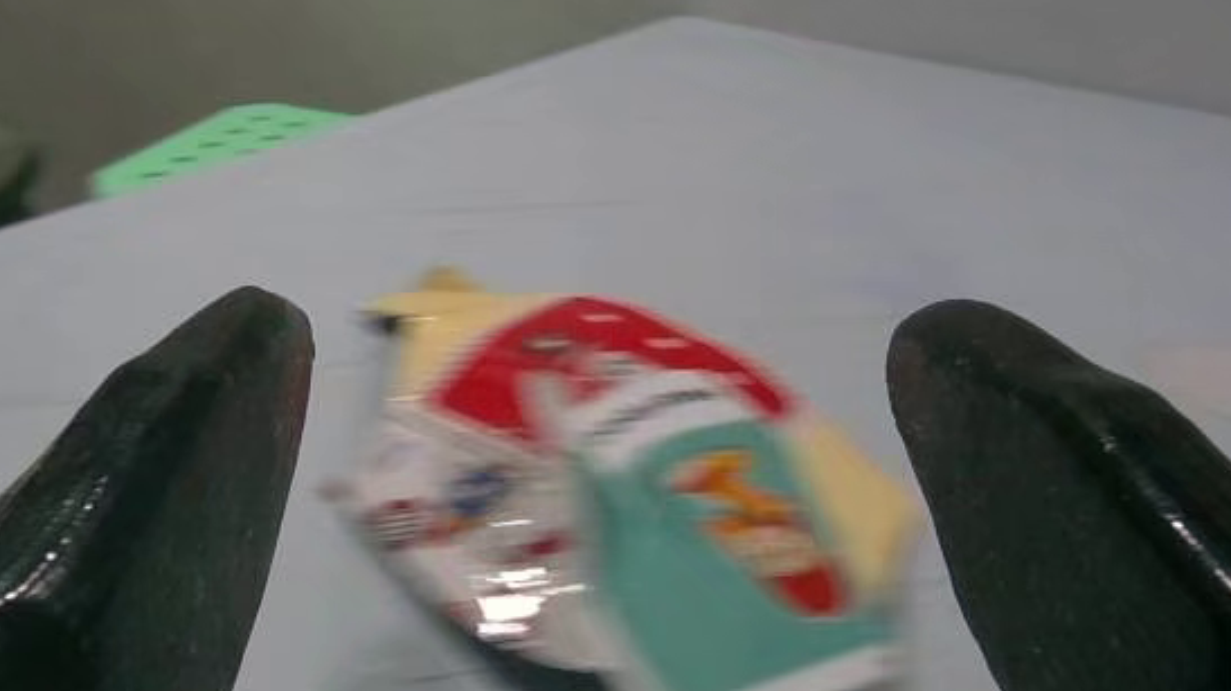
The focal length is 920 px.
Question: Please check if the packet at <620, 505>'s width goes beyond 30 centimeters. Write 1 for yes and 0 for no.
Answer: 0

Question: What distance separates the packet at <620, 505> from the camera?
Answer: 19 centimeters

